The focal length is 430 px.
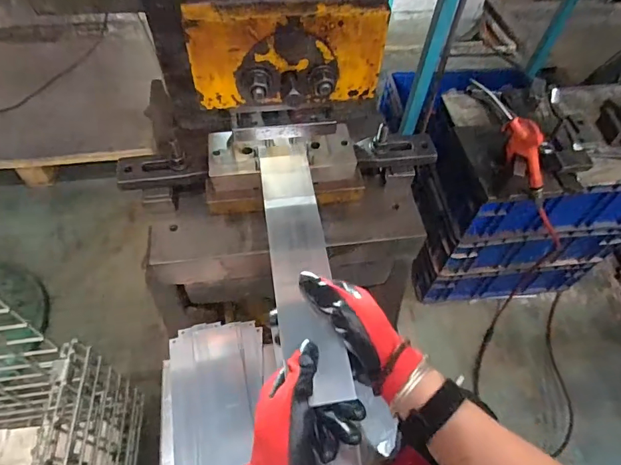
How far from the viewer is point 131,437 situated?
881 mm

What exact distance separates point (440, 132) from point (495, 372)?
2.199ft

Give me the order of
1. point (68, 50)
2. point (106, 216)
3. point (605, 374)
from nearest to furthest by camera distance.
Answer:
1. point (605, 374)
2. point (106, 216)
3. point (68, 50)

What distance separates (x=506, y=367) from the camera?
118.0 cm

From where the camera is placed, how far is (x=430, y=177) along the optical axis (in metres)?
1.09

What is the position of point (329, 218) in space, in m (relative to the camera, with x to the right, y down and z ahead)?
(0.026, -0.019, 0.588)

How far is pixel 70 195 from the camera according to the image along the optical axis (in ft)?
4.56

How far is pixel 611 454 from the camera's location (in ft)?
3.46

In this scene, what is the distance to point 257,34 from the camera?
0.35 meters

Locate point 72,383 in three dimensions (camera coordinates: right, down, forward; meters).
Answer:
(-0.373, 0.237, 0.677)

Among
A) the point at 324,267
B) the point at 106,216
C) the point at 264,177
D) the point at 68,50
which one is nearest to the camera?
the point at 324,267

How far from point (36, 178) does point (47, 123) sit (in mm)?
179

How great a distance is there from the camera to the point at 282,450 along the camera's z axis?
0.34 meters

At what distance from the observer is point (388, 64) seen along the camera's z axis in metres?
1.82

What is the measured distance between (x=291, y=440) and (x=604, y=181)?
881mm

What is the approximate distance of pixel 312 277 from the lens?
0.44 metres

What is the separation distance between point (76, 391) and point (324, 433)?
1.628 feet

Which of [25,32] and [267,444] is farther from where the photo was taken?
[25,32]

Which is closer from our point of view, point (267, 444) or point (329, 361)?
point (267, 444)

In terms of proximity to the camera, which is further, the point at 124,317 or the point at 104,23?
the point at 104,23

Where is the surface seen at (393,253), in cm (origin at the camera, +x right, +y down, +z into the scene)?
(11.6, 2.9, 60.2)

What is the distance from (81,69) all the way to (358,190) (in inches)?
47.73

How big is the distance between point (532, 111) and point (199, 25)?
2.781 ft
